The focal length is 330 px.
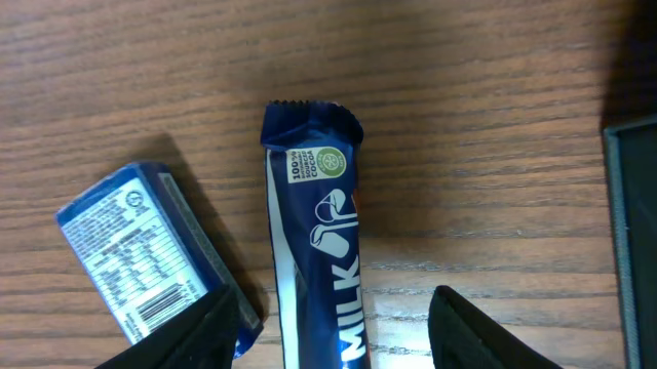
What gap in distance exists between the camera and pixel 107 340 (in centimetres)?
14.3

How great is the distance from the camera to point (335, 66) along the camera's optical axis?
0.414 ft

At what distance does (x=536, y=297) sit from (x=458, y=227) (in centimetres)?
3.8

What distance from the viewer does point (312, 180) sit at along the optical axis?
10.1 cm

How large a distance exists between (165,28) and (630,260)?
193 mm

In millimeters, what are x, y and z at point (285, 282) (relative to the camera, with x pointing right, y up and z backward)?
(-15, -32, -110)

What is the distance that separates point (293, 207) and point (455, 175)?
0.203 feet

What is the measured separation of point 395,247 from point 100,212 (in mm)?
106

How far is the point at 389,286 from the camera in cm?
12.7

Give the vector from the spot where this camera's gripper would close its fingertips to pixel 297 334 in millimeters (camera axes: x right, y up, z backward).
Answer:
(-10, -15, -13)

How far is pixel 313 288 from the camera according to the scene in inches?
4.01

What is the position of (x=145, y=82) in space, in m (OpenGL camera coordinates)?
(-0.076, 0.042, -0.136)

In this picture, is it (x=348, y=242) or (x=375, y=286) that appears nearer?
(x=348, y=242)

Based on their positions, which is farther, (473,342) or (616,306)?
(616,306)

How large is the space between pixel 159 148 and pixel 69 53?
0.188ft

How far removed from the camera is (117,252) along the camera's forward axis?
4.53 inches

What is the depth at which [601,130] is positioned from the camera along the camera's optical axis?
116 millimetres

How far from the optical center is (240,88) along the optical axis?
5.16 inches

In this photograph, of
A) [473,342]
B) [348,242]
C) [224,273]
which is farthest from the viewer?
[224,273]

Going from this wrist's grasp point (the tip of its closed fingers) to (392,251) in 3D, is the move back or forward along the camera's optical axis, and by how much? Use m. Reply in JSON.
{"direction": "forward", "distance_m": 0.032}

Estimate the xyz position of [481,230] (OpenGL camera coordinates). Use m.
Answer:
(0.056, -0.017, -0.123)

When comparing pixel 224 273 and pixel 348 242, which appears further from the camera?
pixel 224 273

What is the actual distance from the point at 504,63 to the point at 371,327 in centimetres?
11.0

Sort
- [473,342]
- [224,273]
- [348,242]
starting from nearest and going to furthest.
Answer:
[473,342] → [348,242] → [224,273]

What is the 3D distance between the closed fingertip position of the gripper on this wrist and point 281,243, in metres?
0.025

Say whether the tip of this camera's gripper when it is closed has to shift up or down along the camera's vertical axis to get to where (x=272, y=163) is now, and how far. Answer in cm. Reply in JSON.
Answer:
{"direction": "up", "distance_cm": 4.1}

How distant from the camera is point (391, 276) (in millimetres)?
127
